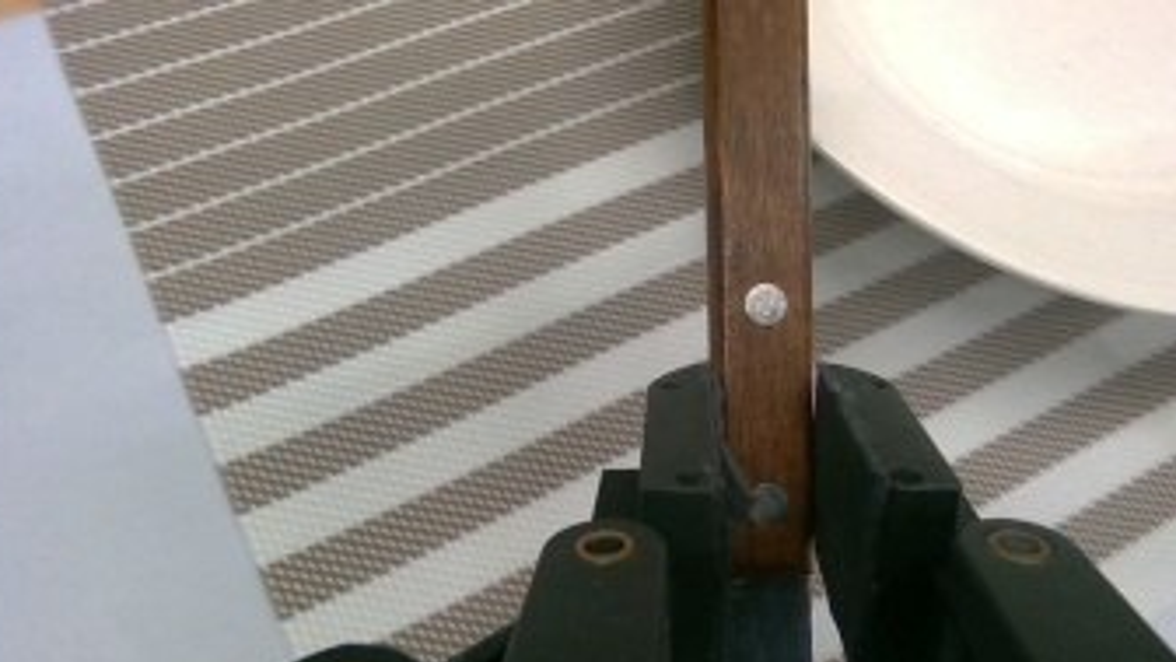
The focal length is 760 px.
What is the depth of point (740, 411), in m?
0.10
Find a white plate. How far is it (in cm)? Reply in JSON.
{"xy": [1167, 148], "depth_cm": 19.0}
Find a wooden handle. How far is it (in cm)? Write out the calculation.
Pixel: (778, 366)
Opposite edges: (711, 287), (809, 286)
Size in pixels = √((809 - 711)² + (287 - 286)²) = 98 px
True size ≈ 1.3 cm
Distance from the camera = focal length · true size / size in pixels = 760 · 1.3 / 98 = 10.1 cm
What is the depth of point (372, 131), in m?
0.18
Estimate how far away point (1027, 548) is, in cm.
7.6
